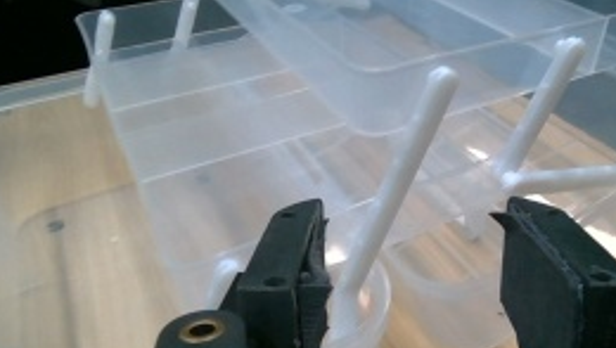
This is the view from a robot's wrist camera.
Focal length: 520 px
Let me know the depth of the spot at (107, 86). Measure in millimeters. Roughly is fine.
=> ~359 mm
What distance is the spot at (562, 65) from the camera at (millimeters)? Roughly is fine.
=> ~183 mm
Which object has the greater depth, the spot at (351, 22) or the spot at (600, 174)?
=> The spot at (351, 22)
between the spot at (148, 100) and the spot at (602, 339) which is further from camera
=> The spot at (148, 100)
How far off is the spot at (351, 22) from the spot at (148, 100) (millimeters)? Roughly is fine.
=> ~141 mm
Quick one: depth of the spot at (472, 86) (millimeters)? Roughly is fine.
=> ~179 mm
